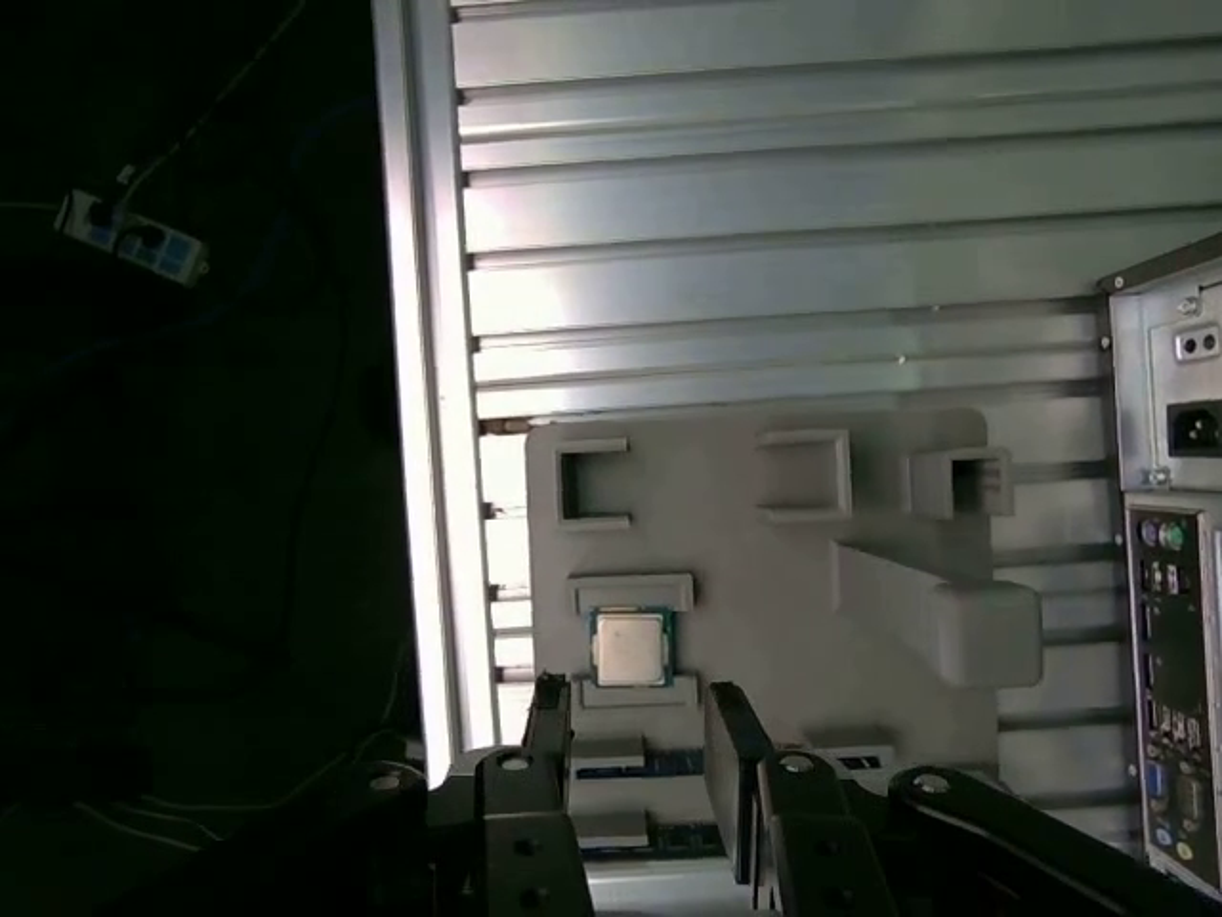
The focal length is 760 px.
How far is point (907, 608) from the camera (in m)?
0.253
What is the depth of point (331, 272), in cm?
121.0
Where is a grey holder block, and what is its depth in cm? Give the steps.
Location: (951, 482)
Edges: (906, 486), (1012, 479)
Size in the image = √((1012 - 906)² + (486 - 479)²) = 106 px
True size ≈ 4.6 cm
Distance = focal length × true size / size in the image = 760 × 4.6 / 106 = 33.0 cm
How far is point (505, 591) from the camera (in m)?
0.367
